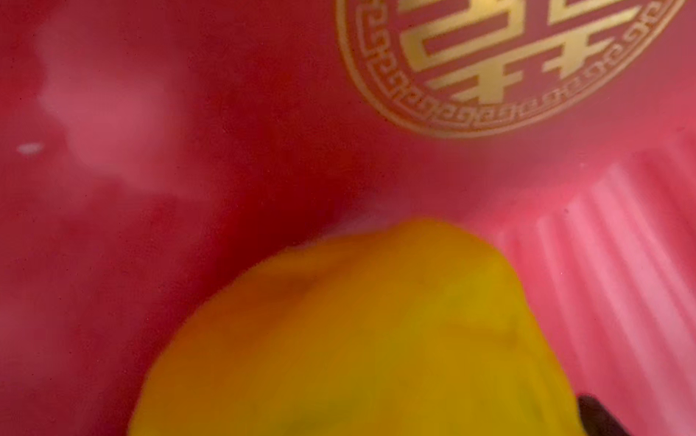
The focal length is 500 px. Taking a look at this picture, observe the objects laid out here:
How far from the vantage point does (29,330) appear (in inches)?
3.28

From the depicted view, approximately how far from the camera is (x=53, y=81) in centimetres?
6.2

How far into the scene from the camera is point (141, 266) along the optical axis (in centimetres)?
9.0

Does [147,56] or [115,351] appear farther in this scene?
[115,351]

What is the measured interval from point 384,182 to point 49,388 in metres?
0.06

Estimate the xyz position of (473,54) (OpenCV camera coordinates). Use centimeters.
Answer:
(2.0, -2.4, 7.4)

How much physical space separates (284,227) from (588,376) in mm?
97

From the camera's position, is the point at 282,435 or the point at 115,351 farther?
the point at 115,351

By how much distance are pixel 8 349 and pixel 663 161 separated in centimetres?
13.2

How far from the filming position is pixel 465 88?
79 millimetres

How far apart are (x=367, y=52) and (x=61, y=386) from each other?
0.07 meters

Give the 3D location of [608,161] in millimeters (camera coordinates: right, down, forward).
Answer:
(60, -12, 109)

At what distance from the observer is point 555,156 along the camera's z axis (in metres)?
0.10

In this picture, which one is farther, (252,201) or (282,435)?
(252,201)

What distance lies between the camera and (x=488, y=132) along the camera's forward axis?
90 millimetres

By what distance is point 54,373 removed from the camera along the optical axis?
8.8 cm

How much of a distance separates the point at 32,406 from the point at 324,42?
2.75 inches

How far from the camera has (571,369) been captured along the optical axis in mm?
139

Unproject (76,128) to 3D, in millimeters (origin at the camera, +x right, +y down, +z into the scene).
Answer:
(-36, -12, 69)

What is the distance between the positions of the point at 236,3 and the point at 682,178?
111 mm

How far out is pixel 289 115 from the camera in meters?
0.08
